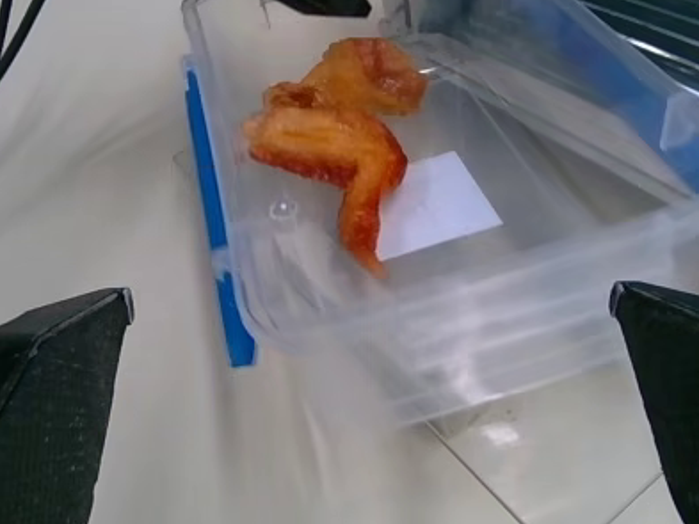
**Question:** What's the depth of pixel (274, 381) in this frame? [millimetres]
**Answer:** 269 millimetres

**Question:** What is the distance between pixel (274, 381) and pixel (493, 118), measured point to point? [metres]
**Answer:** 0.177 metres

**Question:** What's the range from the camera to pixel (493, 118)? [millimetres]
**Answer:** 354 millimetres

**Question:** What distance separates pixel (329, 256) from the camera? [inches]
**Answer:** 11.8 inches

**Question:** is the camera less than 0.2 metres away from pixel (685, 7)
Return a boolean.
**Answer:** false

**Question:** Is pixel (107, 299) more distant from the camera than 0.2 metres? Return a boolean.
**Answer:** false

